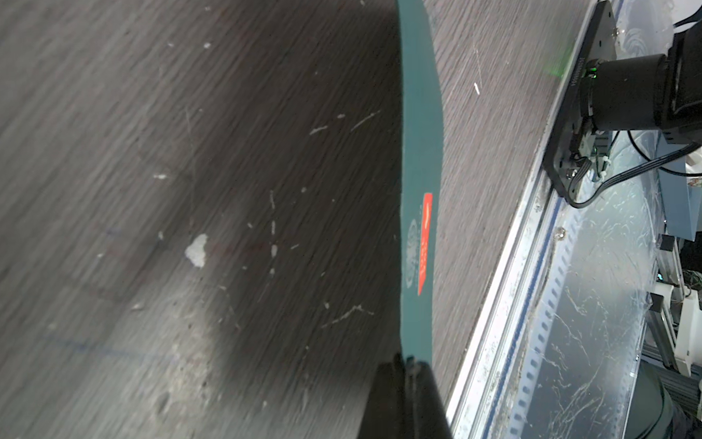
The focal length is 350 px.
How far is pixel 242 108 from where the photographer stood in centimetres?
13.3

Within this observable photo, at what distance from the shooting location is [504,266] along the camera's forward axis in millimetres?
265

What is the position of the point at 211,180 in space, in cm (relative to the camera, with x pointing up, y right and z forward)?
(1.4, -4.9, 13.1)

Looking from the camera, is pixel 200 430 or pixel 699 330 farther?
pixel 699 330

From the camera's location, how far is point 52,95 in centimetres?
10.4

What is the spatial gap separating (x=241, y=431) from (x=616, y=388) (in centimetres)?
59.6

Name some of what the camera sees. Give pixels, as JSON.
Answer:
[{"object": "flat dark green paper envelope", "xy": [420, 119]}]

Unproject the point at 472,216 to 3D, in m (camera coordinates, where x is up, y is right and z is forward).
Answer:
(0.002, 0.085, 0.232)

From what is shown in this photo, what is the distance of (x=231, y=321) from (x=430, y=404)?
3.59 inches

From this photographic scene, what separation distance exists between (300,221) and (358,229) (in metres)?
0.033

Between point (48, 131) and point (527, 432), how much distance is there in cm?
38.9

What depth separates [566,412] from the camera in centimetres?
38.2

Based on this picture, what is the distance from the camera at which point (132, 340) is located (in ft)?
0.411

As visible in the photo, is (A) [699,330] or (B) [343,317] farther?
(A) [699,330]

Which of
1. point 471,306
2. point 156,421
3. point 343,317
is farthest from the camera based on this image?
point 471,306

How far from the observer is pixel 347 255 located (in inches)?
6.78

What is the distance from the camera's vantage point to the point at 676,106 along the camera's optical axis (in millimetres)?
236

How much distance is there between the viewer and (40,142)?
10.5 centimetres
